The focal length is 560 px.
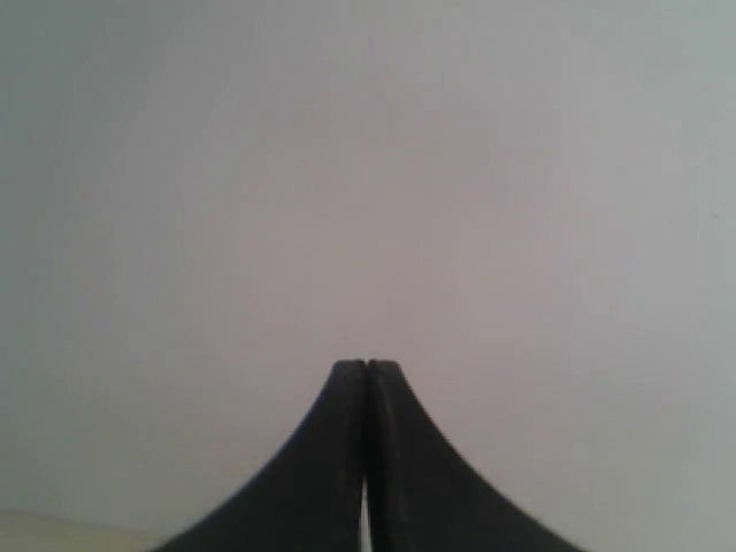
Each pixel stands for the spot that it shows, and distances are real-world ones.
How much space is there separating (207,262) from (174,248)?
0.133ft

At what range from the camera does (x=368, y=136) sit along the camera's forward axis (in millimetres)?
656

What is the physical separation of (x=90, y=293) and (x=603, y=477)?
0.66 metres

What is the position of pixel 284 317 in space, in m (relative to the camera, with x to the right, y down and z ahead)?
(-0.097, 0.081, 0.676)

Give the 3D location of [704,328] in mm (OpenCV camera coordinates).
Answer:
(417, 96, 705)

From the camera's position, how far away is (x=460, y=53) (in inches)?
25.62

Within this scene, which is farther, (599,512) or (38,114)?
(599,512)

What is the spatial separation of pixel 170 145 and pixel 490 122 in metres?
0.37

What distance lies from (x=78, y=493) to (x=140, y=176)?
0.38 meters

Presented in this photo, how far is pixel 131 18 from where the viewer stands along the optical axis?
0.63 m

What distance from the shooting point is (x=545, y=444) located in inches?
27.93

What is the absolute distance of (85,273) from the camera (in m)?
0.66

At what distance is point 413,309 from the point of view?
27.12 inches

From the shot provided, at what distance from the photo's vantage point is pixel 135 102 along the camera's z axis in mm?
636

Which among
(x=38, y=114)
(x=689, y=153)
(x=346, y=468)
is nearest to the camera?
(x=346, y=468)

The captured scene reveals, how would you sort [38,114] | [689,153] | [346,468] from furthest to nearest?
[689,153] > [38,114] > [346,468]

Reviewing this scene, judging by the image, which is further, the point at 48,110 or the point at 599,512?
the point at 599,512

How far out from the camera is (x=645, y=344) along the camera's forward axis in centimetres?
70.4

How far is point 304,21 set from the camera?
0.64 meters

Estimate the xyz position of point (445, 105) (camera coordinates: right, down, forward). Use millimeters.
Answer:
(92, -168, 656)

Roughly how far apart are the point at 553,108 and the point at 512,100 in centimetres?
5.0

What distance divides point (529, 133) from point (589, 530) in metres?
0.50

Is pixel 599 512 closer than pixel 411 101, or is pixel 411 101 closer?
pixel 411 101
